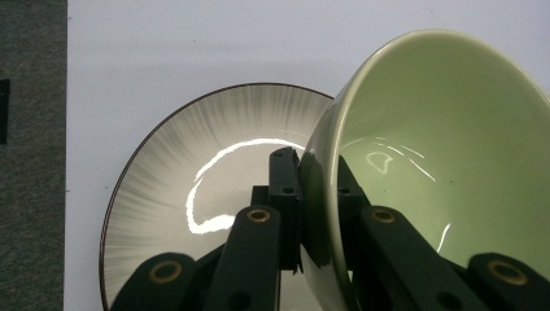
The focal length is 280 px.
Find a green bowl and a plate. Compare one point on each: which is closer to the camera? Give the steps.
Green bowl: pixel (433, 125), depth ≈ 12.5 cm
Plate: pixel (195, 167), depth ≈ 16.6 cm
Depths: 12.5 < 16.6
Answer: green bowl
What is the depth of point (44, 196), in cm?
71.5
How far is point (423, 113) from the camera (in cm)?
12.1
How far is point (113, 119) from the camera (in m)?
0.174
